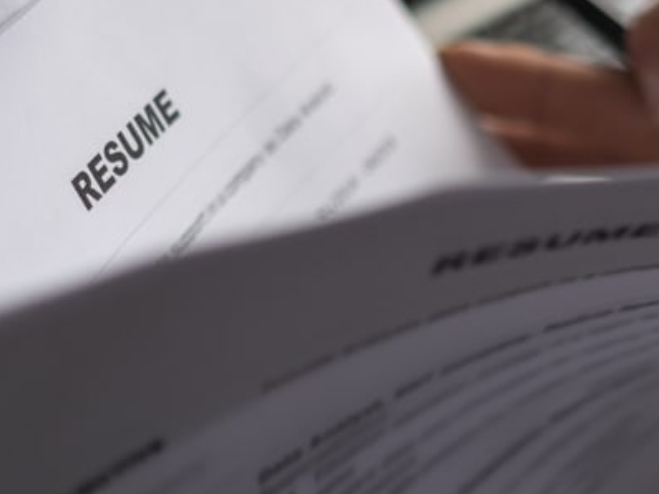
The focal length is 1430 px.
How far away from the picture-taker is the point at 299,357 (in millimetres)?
250

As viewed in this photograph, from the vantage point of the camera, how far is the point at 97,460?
0.23 m

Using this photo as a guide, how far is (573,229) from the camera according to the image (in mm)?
245

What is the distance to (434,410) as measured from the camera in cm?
30

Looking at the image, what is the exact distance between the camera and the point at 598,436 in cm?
35

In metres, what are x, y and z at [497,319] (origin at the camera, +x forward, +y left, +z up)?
(0.28, -0.03, -0.01)

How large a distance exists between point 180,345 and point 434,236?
0.04 metres

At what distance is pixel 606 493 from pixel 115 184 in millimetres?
151

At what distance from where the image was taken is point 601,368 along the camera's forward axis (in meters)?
0.33

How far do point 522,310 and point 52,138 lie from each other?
0.32 ft

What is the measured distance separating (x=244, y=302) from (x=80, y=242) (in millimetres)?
70

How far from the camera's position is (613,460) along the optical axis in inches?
14.2

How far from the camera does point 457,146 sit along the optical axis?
1.28 ft

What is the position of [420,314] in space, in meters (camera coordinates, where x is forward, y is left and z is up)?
(0.26, -0.02, -0.01)

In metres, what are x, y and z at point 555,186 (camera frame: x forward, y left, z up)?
(0.23, -0.04, 0.01)

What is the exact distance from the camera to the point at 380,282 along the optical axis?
0.24m

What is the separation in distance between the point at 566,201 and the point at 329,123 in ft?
0.42
